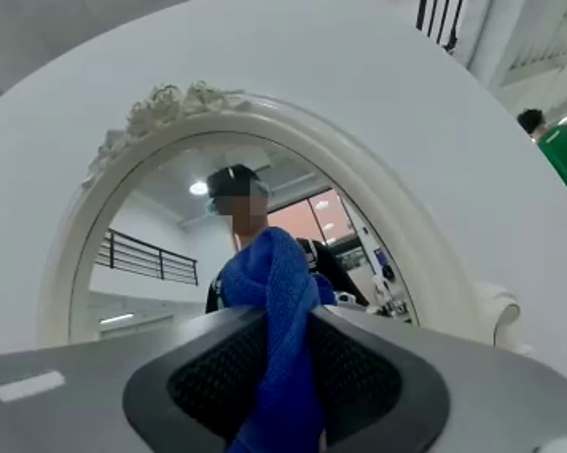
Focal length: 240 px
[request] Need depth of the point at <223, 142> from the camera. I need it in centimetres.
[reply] 34.3 centimetres.
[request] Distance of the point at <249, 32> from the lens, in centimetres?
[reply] 42.0 centimetres.
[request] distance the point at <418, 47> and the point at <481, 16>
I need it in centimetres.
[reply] 218.7 centimetres.
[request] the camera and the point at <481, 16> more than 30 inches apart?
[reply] Yep.
